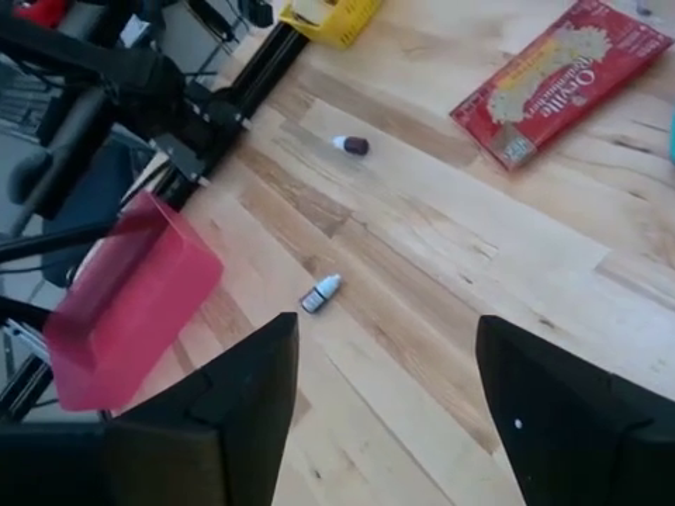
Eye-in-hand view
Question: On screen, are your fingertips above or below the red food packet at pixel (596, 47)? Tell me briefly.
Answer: In the image, the fingertips are below the red food packet at pixel (596, 47).

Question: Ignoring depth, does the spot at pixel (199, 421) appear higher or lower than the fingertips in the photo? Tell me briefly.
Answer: The spot at pixel (199, 421) is lower in the photo.

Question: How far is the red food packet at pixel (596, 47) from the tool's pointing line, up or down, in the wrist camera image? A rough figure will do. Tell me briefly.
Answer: A correction of 86 mm up.

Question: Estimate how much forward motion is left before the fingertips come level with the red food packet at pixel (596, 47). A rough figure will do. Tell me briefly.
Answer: About 339 mm along the axis.

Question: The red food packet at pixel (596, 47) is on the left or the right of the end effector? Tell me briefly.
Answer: Right, I think.

